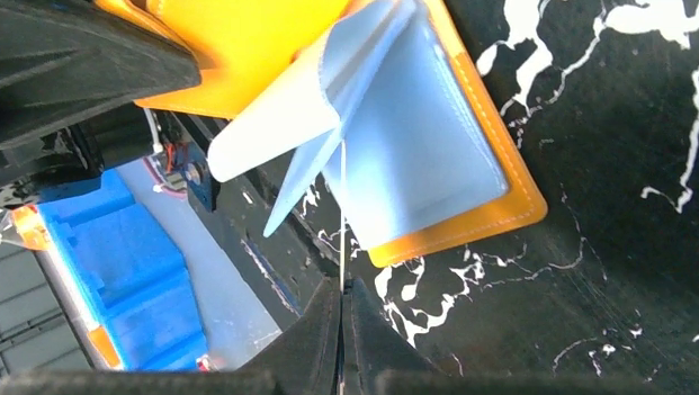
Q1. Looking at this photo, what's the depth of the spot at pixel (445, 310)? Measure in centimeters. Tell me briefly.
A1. 21.8 cm or so.

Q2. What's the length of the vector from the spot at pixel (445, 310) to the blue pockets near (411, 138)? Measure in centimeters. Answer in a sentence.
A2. That's roughly 8.6 cm.

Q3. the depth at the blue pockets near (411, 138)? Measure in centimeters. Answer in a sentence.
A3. Its depth is about 17.5 cm.

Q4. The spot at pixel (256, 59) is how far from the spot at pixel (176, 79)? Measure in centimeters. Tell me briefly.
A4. ~3.0 cm

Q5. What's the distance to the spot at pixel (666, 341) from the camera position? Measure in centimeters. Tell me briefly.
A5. About 13.8 cm.

